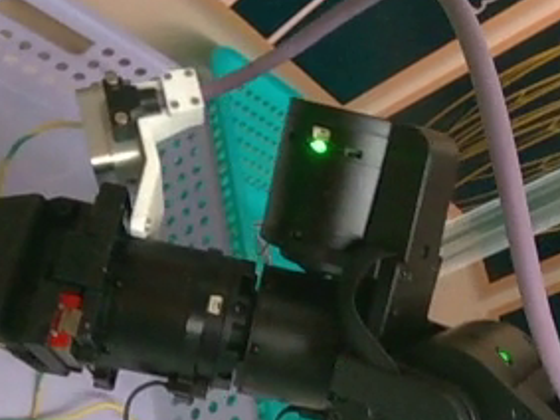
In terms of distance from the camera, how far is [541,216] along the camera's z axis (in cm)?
87.6

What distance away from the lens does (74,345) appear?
290 millimetres

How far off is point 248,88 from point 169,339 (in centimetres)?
37.1

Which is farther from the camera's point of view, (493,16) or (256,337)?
(493,16)

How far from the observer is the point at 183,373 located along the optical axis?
12.24 inches

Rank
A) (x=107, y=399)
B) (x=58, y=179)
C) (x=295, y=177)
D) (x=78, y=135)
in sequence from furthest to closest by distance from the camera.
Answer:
(x=78, y=135) → (x=58, y=179) → (x=107, y=399) → (x=295, y=177)

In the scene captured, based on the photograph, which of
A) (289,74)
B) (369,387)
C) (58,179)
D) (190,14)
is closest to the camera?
(369,387)

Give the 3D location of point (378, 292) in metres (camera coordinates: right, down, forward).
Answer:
(0.037, 0.031, 0.288)

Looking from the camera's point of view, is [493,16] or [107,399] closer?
[107,399]

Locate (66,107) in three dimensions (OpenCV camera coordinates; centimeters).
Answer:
(-15.4, -7.2, 58.5)

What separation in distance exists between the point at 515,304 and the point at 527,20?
1.091ft

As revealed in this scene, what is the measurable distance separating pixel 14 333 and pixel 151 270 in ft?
0.190

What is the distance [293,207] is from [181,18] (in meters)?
0.379

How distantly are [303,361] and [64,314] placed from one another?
9.2 centimetres

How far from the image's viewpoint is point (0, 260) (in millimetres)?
307

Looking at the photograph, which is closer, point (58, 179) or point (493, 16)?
point (58, 179)

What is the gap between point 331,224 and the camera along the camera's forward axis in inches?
11.67

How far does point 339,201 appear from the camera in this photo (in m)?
0.295

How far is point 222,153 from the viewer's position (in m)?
0.566

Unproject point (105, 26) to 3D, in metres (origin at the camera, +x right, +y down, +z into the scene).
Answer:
(-0.114, -0.119, 0.540)

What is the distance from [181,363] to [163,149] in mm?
322

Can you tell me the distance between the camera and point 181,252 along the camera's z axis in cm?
32.0

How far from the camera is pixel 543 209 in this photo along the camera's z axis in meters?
0.876
